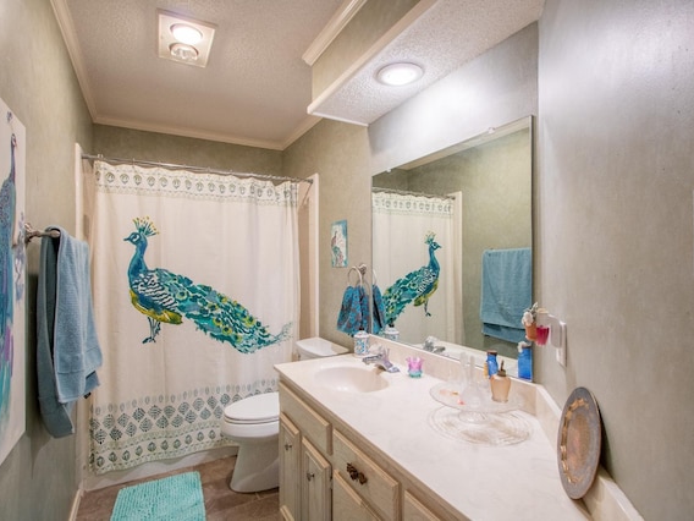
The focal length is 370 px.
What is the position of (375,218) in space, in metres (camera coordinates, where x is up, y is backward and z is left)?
(0.25, -2.21, -0.17)

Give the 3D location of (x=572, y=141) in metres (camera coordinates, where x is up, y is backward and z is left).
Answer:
(0.31, -0.94, -0.58)

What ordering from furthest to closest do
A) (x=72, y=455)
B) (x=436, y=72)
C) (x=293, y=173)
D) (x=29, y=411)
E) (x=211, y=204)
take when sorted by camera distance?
(x=293, y=173) → (x=211, y=204) → (x=72, y=455) → (x=436, y=72) → (x=29, y=411)

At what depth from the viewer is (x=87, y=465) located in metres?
2.34

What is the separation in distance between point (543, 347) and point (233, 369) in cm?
211

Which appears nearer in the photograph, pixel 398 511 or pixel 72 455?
pixel 398 511

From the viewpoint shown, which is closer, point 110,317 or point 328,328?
point 110,317

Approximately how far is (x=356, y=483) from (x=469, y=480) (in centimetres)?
47

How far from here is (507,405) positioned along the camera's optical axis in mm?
1158

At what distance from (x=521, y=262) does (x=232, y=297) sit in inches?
78.5

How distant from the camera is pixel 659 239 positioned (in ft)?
1.81

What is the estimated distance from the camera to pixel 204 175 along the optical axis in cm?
259

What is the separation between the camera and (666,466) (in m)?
0.52

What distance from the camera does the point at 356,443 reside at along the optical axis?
48.3 inches

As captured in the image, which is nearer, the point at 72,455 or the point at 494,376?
the point at 494,376

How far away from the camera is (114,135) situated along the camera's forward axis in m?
2.96

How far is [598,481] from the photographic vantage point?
0.72 meters

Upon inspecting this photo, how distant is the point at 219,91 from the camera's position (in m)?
2.50

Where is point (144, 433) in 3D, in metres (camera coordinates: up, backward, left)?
(-1.14, -2.45, 1.33)

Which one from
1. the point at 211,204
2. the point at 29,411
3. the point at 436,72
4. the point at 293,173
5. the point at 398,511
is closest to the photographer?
the point at 398,511

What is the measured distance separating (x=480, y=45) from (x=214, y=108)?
2045mm

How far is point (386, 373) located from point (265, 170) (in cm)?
247

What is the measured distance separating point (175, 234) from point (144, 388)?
103 cm
